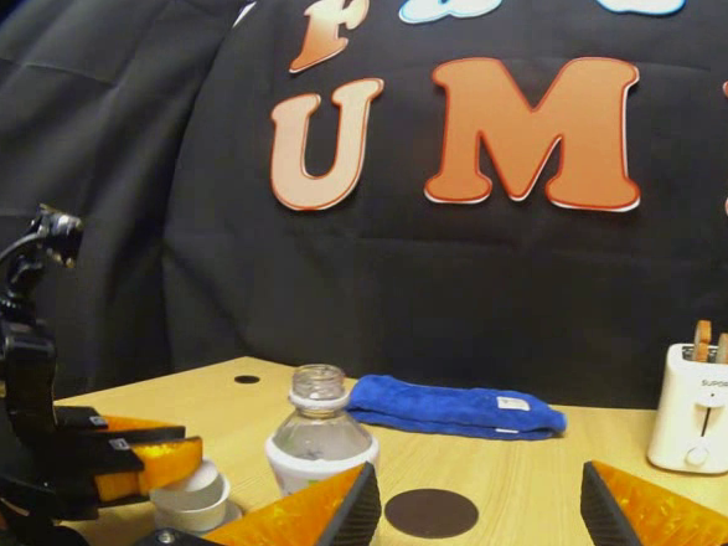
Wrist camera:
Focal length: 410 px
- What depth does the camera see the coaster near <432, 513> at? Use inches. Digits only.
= 11.3
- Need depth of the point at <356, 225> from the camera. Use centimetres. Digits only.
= 66.7
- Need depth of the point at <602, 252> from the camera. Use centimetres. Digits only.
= 45.6
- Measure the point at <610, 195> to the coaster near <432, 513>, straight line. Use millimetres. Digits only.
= 483
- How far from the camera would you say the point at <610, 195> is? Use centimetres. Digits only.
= 44.3
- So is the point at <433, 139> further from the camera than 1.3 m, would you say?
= no
